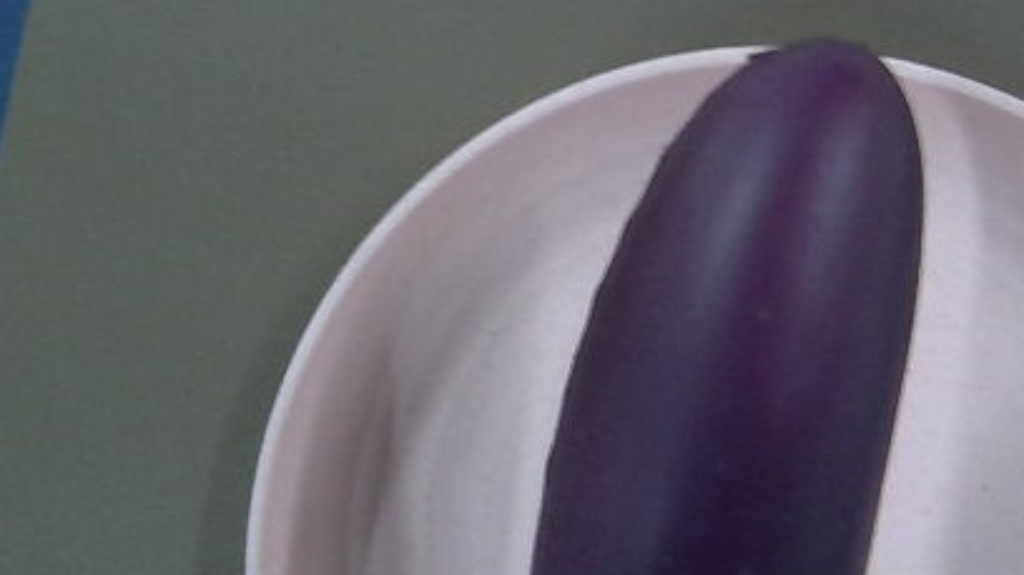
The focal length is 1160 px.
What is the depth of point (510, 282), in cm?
23.7
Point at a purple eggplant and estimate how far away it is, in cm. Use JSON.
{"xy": [716, 458], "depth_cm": 15.7}
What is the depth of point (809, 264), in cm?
16.7
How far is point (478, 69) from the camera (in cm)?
24.7
